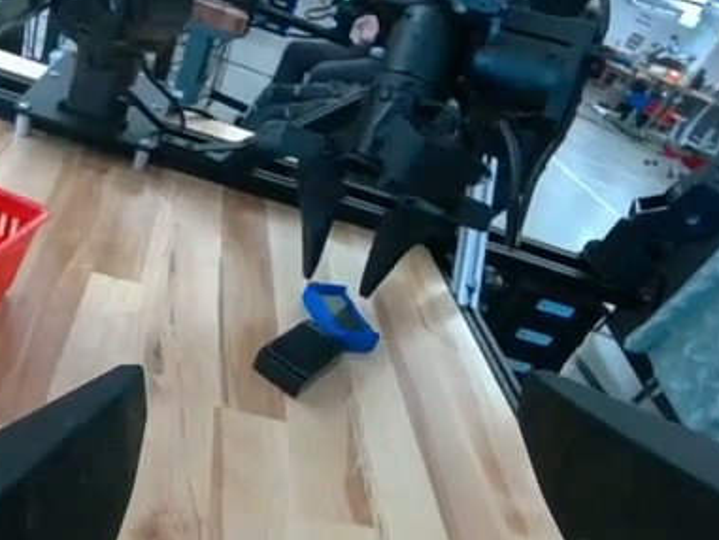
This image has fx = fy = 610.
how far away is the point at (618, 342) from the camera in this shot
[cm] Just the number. 300.2
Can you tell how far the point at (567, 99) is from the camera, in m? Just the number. 0.431
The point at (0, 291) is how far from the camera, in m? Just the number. 0.323
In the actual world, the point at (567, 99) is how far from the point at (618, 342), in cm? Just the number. 281.4
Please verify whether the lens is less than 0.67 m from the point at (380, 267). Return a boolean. True
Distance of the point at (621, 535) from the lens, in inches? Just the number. 3.3
